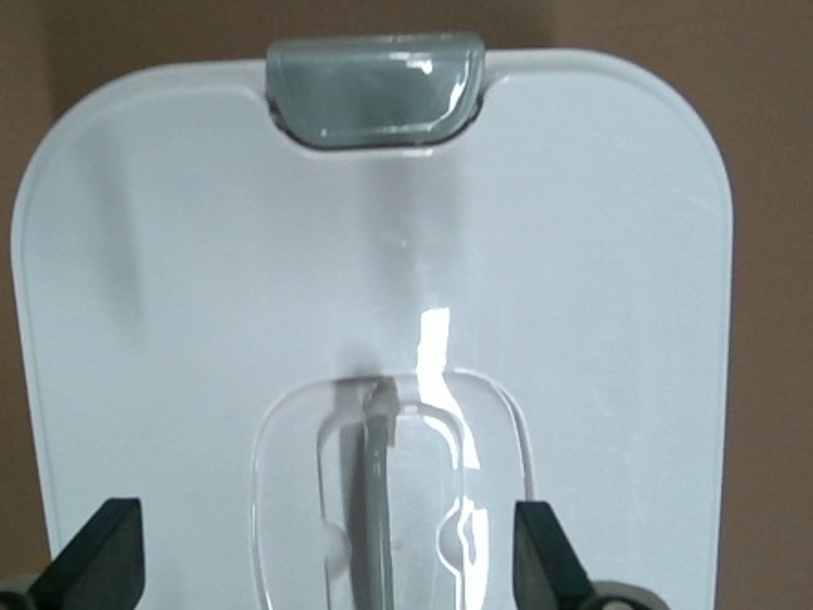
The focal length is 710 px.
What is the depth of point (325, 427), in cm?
23.7
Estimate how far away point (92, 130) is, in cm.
21.2
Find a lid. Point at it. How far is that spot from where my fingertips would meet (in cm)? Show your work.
Where the fingertips would meet: at (327, 545), depth: about 16.4 cm
Lid: at (326, 352), depth: about 23.1 cm
Ahead = object depth - fingertip depth = 23.1 - 16.4 = 6.7 cm
Right of the fingertips: about -0.4 cm
Down from the fingertips: about -3.8 cm
Straight-line distance = sqrt(ahead^2 + right^2 + down^2) = sqrt(6.7^2 + (-0.4)^2 + (-3.8)^2) = 7.7 cm
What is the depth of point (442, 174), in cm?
22.1
